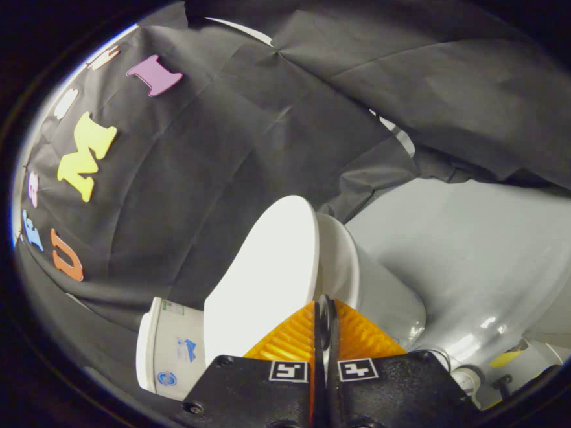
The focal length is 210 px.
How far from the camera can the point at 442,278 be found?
0.435 m

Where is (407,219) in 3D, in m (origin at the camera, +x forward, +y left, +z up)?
(0.705, -0.464, -0.023)

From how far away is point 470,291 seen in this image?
332 millimetres

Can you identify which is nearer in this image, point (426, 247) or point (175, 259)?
point (426, 247)

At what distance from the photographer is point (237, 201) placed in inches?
37.90

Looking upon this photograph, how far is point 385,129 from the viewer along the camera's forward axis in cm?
73.8

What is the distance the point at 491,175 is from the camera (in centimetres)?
36.9

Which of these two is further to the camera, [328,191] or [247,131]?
[328,191]

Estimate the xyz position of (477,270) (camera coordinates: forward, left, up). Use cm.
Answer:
(34.6, -48.8, -16.8)

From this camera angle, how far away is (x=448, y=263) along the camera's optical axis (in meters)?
0.445

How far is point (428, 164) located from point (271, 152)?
67.0 centimetres

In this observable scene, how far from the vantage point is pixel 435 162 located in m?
0.617

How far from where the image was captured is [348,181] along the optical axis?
0.970m

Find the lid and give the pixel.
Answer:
(267, 276)

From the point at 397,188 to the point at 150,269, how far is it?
1.355 meters

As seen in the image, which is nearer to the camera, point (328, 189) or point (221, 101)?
point (221, 101)

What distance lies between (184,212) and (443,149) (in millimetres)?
1060

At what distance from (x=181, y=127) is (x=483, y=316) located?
1243 millimetres
